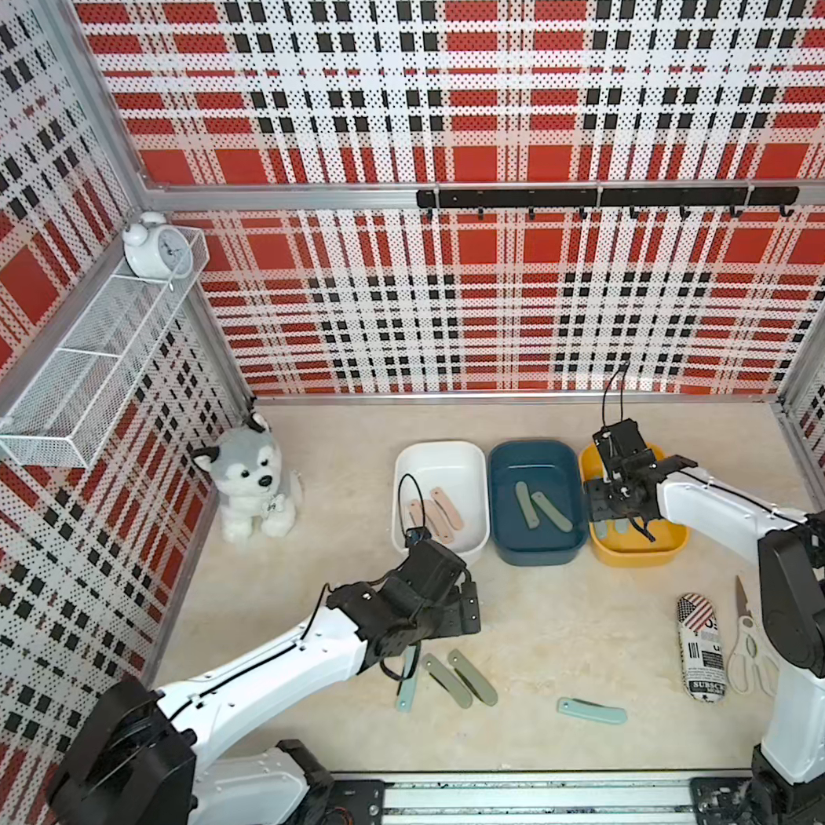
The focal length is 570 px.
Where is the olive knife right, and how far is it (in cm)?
(564, 523), 103.0 cm
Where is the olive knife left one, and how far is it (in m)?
(458, 691), 0.852 m
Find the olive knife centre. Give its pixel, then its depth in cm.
(522, 490), 107.6 cm
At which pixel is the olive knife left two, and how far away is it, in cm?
(487, 695), 84.5 cm
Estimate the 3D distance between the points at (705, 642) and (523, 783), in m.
0.335
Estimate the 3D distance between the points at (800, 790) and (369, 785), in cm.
52.5
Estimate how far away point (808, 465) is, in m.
1.185
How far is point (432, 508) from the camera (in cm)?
104.9
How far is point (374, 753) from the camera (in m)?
0.806
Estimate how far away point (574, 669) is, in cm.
87.2
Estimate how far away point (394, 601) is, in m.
0.651
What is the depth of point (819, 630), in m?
0.511
